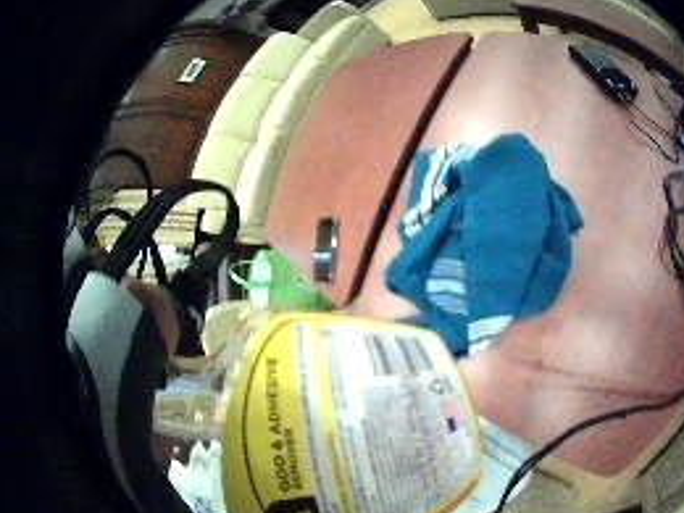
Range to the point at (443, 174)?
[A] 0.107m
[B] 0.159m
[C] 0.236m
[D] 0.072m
[C]

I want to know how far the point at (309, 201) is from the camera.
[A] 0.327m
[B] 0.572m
[B]

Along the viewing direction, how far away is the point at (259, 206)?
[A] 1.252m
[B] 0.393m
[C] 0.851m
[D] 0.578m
[A]

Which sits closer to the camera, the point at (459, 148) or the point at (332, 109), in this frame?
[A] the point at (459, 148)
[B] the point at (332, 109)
[A]

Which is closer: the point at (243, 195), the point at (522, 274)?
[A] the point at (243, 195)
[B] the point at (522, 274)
[B]

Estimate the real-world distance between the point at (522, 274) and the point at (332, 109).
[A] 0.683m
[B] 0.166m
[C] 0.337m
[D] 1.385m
[A]

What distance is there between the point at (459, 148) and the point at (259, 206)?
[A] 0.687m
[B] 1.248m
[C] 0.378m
[B]

